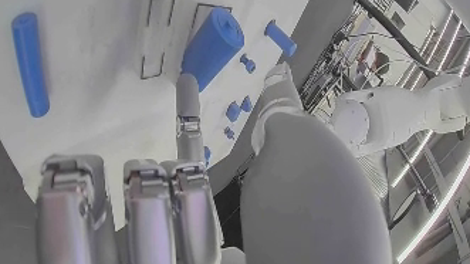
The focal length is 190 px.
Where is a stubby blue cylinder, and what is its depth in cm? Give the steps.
Position in the image: (219, 39)
Edges: (195, 34), (226, 62)
Apparent size = sqrt((226 - 195)^2 + (62 - 34)^2) = 42 px
Real size ≈ 3.0 cm
Distance from the camera = focal length * real size / apparent size = 190 * 3.0 / 42 = 13.6 cm
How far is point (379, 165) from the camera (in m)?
2.542
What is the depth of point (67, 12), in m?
0.078
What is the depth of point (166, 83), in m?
0.176
